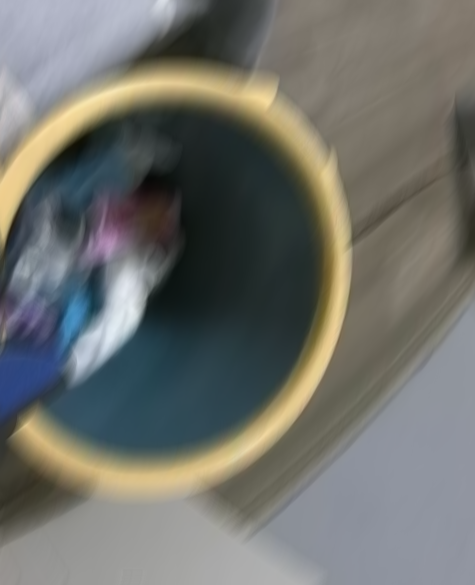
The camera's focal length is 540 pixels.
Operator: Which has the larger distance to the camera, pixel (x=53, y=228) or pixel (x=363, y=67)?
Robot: Pixel (x=363, y=67)
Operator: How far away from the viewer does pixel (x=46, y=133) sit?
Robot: 0.247 m
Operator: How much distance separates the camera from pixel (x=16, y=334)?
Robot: 0.469 m
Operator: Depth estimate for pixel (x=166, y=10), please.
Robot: 0.302 m
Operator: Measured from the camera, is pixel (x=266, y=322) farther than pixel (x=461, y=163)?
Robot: Nope
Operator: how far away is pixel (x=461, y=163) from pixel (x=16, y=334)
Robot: 0.838 m
